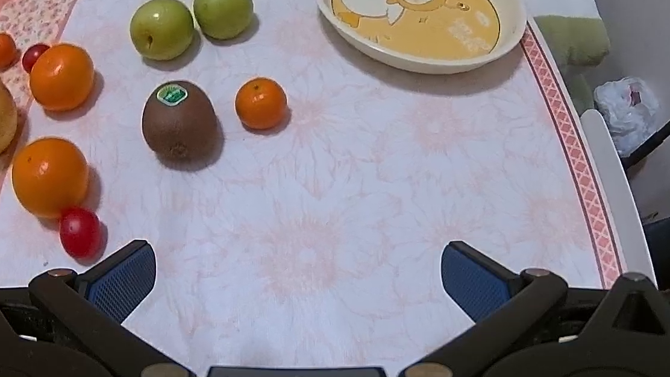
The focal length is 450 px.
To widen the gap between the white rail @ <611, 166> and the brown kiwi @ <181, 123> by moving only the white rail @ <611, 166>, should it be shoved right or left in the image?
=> right
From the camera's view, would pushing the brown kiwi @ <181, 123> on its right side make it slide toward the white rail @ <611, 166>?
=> no
